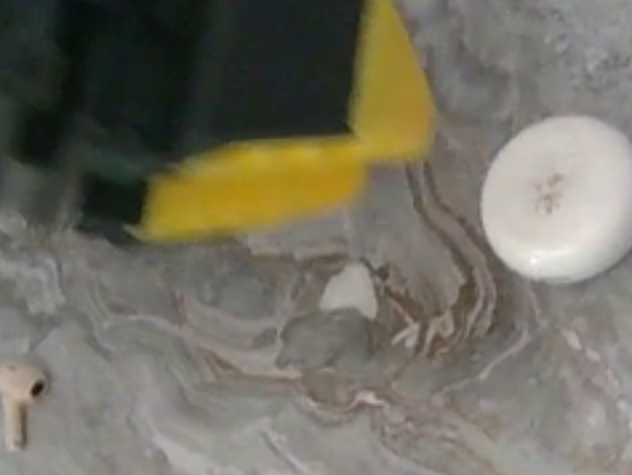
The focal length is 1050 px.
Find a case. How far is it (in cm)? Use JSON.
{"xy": [566, 196], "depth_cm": 29.2}
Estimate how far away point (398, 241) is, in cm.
33.6
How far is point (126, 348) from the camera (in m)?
0.370
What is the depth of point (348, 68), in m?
0.223
